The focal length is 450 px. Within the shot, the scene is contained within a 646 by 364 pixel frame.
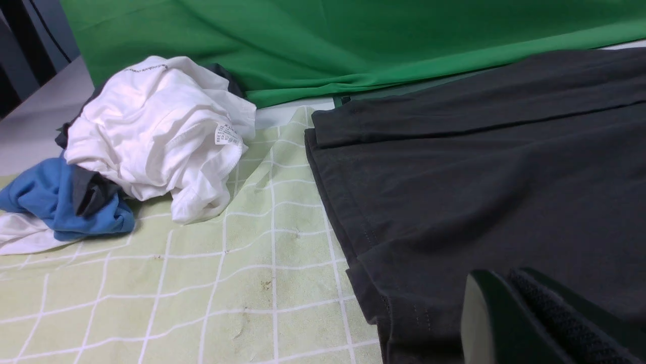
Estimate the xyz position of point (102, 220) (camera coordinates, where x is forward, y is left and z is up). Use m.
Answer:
(0.409, 0.198, -0.029)

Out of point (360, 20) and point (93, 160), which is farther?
point (360, 20)

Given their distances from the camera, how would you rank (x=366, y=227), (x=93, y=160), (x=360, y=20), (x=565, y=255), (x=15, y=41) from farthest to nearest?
1. (x=15, y=41)
2. (x=360, y=20)
3. (x=93, y=160)
4. (x=366, y=227)
5. (x=565, y=255)

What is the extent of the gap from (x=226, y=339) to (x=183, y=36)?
0.43m

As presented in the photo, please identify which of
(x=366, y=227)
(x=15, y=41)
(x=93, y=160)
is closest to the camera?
(x=366, y=227)

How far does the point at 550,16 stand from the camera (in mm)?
610

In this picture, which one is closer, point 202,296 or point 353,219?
point 202,296

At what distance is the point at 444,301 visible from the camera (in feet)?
0.99

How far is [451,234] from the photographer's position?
13.69 inches

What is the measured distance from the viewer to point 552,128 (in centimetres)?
45.4

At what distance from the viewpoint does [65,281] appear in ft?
1.22

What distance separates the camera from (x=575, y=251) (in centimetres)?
32.5

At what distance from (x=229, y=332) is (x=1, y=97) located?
844mm

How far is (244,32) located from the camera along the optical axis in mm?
589

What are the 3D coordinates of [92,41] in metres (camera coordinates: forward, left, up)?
(0.592, 0.300, 0.189)

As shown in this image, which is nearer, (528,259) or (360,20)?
(528,259)

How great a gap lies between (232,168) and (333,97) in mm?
219

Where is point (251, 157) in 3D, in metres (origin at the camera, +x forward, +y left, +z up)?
(0.517, 0.083, 0.034)

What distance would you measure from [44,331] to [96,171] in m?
0.15

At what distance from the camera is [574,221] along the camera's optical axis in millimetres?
350

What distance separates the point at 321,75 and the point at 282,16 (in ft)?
0.30

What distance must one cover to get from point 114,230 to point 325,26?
362 mm

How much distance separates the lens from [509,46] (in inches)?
24.59
